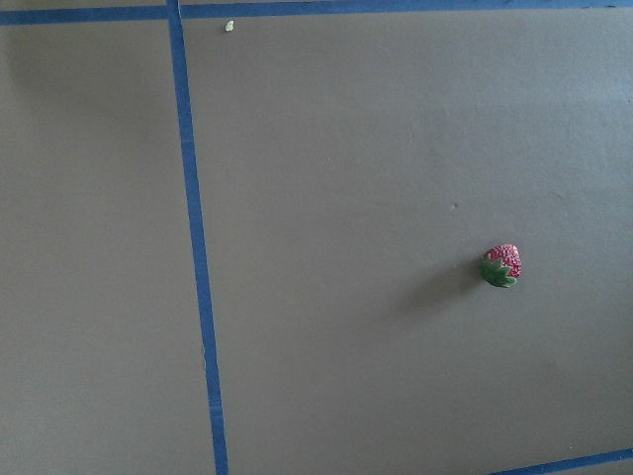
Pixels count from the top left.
Now find how far the spot at (447,268) is from the spot at (496,427). [inches] Number only. 5.7
From the camera, how far is the spot at (78,421), in inches? Number only. 13.5
does the spot at (45,216) exceed 6 inches in distance from the camera
(yes/no) yes
What is the direct line distance between the spot at (440,25) and the spot at (45,216), in inches? Number only. 12.9
what's the real distance the spot at (410,242) to the spot at (78,421)
[inches] Number only. 11.3
does the spot at (496,427) sit further than 30 inches away from the lens
(yes/no) no
